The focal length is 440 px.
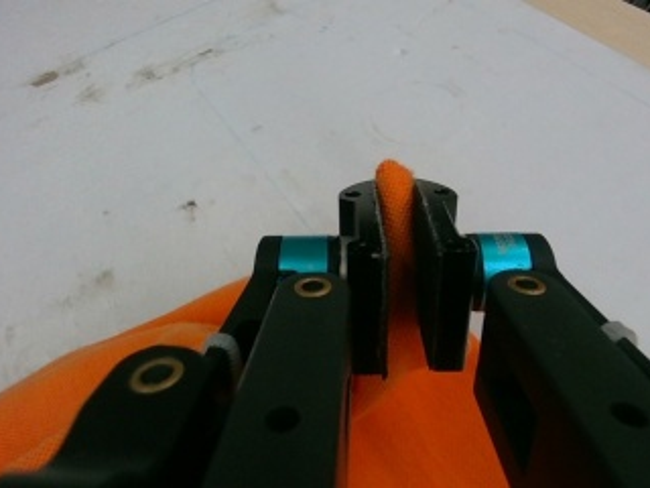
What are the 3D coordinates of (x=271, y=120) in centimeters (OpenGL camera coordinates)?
(-2.9, 6.8, -24.8)

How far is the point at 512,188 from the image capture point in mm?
199

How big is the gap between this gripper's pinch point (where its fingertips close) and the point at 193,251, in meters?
0.12

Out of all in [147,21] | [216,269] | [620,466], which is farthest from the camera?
[147,21]

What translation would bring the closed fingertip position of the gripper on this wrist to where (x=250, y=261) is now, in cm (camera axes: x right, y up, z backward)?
(-5.0, -0.1, -8.9)

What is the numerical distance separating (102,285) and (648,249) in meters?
0.24

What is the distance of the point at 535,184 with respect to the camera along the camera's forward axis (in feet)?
0.65

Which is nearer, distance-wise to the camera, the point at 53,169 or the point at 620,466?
the point at 620,466

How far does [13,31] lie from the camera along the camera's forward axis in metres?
0.34

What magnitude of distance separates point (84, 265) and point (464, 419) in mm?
180

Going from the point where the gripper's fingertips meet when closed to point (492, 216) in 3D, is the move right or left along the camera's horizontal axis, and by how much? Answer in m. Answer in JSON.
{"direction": "right", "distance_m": 0.058}

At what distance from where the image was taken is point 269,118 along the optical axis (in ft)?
0.82

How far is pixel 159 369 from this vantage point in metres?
0.06

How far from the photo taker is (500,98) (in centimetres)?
23.1

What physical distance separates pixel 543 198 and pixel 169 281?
17.2 cm

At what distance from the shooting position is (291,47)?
11.12 inches

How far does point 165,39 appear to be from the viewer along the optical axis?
30.9 centimetres

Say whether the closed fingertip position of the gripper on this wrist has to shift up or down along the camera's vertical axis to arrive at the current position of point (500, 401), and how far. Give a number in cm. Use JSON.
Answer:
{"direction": "down", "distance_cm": 2.1}

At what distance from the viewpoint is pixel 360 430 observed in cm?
13.7

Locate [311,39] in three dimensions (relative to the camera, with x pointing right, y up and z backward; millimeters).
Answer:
(-8, 132, -285)

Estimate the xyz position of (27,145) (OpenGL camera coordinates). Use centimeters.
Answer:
(-17.1, 5.7, -26.7)

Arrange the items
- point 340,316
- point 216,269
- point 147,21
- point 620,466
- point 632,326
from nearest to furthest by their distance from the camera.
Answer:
1. point 620,466
2. point 340,316
3. point 632,326
4. point 216,269
5. point 147,21

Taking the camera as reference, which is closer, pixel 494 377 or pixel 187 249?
pixel 494 377

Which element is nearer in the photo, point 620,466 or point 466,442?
point 620,466

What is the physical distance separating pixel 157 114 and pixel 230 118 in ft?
0.15

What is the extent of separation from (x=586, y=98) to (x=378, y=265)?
0.664 feet

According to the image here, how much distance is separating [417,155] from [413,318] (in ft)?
0.42
